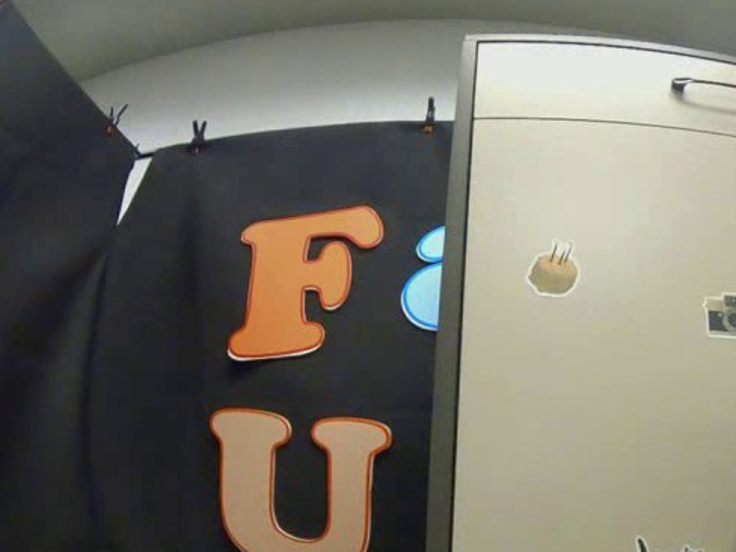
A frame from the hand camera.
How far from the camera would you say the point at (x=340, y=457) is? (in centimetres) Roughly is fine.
About 69 centimetres from the camera.

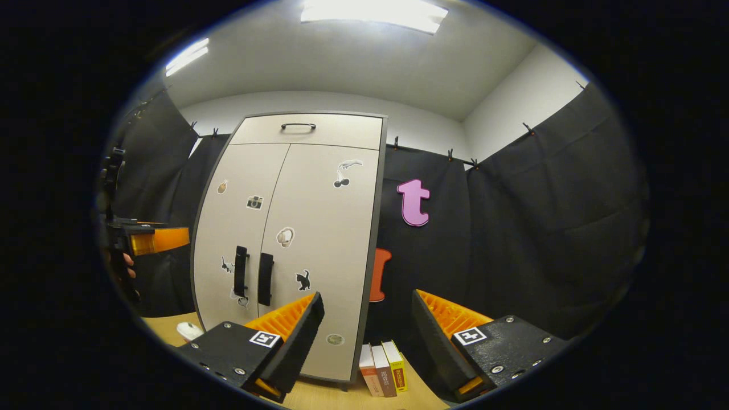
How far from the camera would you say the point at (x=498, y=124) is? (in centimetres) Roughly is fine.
About 140 centimetres from the camera.

